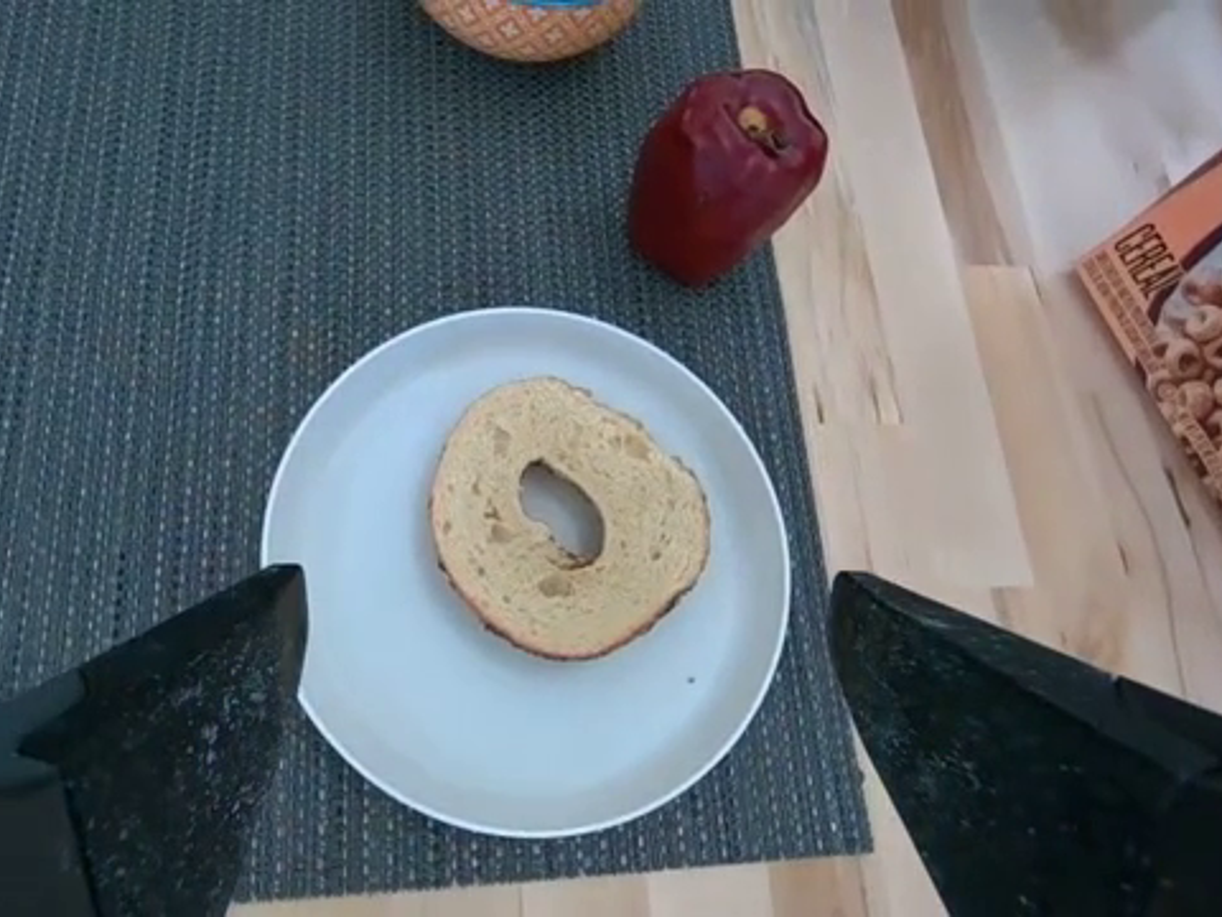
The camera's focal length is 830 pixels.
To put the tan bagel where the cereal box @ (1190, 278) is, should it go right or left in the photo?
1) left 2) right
2)
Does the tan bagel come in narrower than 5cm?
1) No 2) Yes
1)
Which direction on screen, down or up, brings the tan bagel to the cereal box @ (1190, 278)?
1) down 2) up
2)
